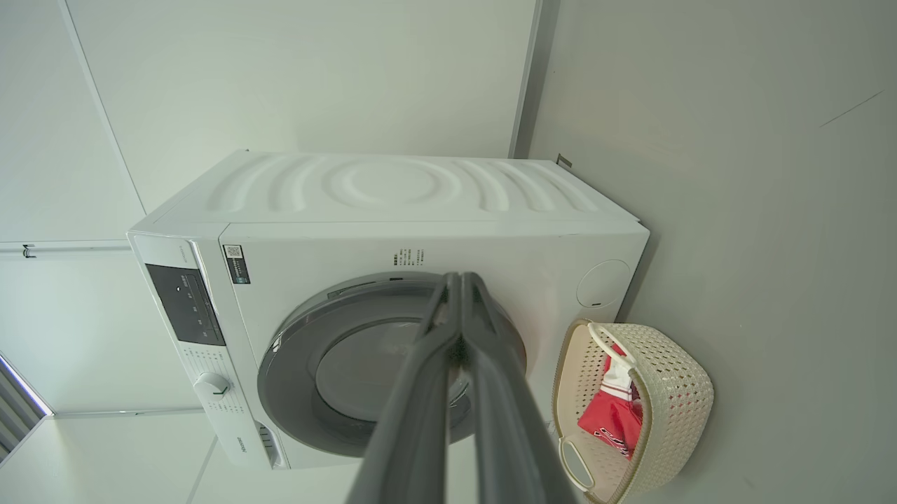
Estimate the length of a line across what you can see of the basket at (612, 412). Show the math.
Real size ≈ 24.9 cm
Endpoints: (554, 407), (705, 422)
Apparent size = √((705 - 554)² + (422 - 407)²) = 152 px
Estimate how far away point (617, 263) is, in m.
0.544
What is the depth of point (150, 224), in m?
0.502
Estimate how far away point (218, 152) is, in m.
0.960
